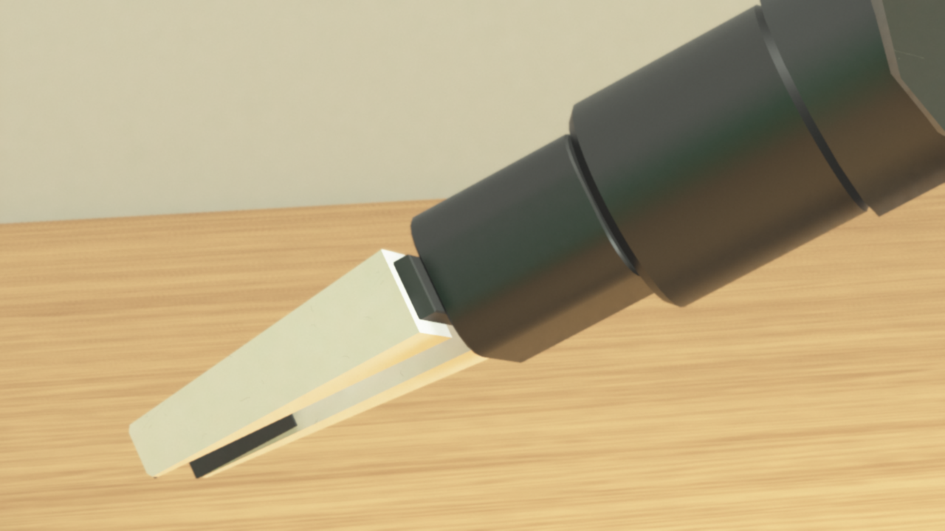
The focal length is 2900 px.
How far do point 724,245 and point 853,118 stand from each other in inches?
2.16

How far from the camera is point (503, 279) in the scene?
33.57 inches

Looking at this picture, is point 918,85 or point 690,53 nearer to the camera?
point 918,85

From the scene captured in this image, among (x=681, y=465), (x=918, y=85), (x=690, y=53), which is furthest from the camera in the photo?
(x=681, y=465)

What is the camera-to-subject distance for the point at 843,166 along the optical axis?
0.83m

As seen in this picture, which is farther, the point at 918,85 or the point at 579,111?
the point at 579,111

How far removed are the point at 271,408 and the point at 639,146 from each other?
5.41 inches

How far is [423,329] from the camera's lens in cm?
85.1

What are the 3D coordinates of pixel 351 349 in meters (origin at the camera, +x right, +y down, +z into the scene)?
(-0.036, 0.025, 0.859)

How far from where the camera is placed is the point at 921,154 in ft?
2.73

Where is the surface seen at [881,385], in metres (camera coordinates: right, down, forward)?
(0.349, 0.102, 2.474)

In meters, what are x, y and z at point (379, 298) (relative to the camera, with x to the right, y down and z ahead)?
(-0.027, 0.010, 0.853)

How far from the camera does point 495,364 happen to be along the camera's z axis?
266.6 cm

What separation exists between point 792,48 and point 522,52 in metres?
3.44

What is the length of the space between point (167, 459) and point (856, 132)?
23.5cm

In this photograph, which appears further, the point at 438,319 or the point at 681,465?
the point at 681,465

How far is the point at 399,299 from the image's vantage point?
850 mm

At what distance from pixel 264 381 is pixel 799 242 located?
0.17 m

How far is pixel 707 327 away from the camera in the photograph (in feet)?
9.35

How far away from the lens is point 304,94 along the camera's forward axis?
4.20m

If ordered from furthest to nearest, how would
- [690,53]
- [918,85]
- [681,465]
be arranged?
[681,465] > [690,53] > [918,85]

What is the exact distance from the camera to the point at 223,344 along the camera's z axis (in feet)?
9.37

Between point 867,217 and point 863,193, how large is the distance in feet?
9.81
